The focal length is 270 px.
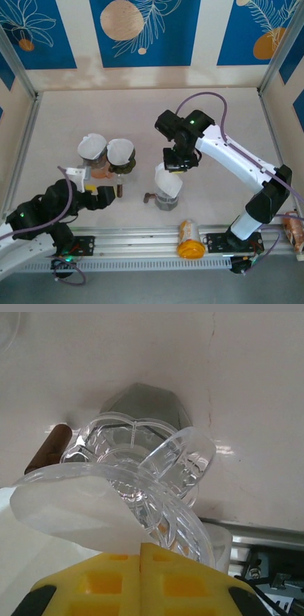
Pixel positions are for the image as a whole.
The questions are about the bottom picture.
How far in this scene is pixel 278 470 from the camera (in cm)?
28.6

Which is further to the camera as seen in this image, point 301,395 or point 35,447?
point 35,447

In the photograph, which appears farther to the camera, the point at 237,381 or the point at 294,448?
the point at 294,448

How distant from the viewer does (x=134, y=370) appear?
0.25m

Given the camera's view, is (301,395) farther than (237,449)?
No

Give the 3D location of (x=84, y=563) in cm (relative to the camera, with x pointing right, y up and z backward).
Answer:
(-1.8, -2.7, -7.4)

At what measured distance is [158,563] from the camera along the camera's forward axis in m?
0.08

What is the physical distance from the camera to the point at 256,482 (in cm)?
29.5

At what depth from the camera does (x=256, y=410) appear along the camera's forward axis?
0.26m

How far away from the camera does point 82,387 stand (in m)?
0.26

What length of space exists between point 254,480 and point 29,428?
0.25 m

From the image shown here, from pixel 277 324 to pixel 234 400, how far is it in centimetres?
6.9

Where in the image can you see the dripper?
(139,466)

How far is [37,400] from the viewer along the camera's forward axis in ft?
0.90

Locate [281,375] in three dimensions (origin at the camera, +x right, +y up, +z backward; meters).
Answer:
(0.113, 0.078, -0.243)

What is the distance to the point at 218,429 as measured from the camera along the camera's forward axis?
0.890ft

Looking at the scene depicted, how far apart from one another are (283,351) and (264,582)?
27.7 cm
